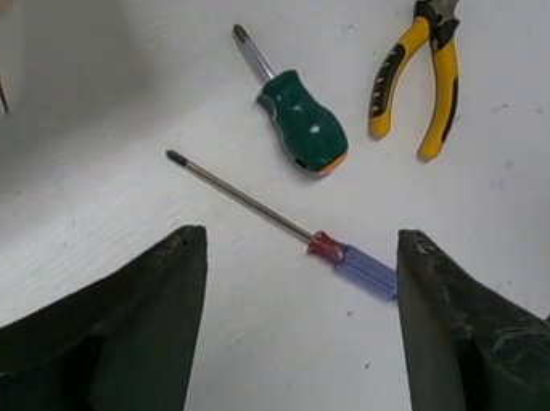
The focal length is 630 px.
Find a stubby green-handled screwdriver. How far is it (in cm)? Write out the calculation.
Location: (314, 142)
Endpoints: (234, 39), (336, 166)
Size in pixels = √((336 - 234)² + (166 - 39)²) = 163 px
Actual size ≈ 9.4 cm
Distance from the camera = focal length × actual size / size in pixels = 630 × 9.4 / 163 = 36.3 cm
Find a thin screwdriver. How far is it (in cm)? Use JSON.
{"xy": [354, 262], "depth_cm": 37.6}
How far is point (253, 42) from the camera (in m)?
0.365
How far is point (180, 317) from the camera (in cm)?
12.5
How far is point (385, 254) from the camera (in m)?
0.399
